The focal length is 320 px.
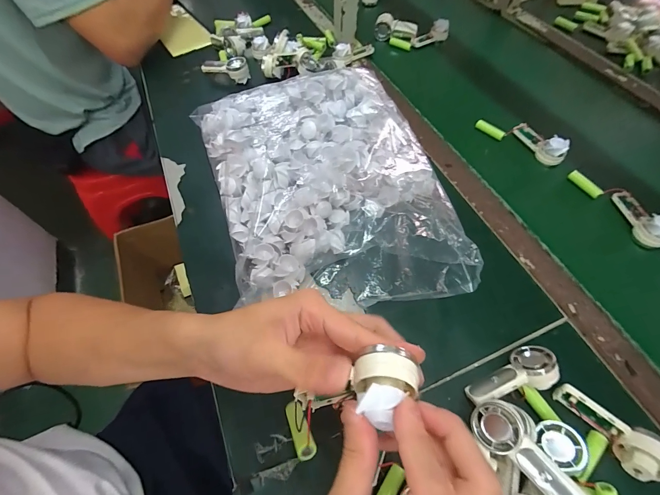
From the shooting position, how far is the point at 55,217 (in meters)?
1.582

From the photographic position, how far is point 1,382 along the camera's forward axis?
0.277 meters

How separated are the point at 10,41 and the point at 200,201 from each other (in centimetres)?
50.7

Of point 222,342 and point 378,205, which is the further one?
point 378,205

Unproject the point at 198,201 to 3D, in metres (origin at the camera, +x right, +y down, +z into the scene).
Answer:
(-0.193, -0.067, 0.468)

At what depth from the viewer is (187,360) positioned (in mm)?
233

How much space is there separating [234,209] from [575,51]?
0.778m

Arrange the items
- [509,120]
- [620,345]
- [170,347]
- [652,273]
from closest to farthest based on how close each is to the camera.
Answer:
[170,347] < [620,345] < [652,273] < [509,120]

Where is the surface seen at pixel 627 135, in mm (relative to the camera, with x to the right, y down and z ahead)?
(582, -218, 621)

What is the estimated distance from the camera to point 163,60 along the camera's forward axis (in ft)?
2.212

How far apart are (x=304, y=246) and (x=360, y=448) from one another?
256 millimetres

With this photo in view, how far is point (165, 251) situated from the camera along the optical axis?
0.869 meters

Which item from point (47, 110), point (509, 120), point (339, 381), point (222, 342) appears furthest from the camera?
point (47, 110)

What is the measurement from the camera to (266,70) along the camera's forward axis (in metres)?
0.596

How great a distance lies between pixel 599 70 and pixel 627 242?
0.392 metres

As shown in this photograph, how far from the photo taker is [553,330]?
0.361 m

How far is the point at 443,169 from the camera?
0.490 meters

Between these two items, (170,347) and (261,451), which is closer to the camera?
(170,347)

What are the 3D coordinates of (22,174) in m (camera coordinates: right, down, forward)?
(-1.413, -0.333, 1.458)

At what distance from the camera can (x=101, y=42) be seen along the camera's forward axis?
58.2 cm

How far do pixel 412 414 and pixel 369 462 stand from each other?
0.123ft

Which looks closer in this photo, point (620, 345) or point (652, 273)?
point (620, 345)

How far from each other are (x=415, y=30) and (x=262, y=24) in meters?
0.347
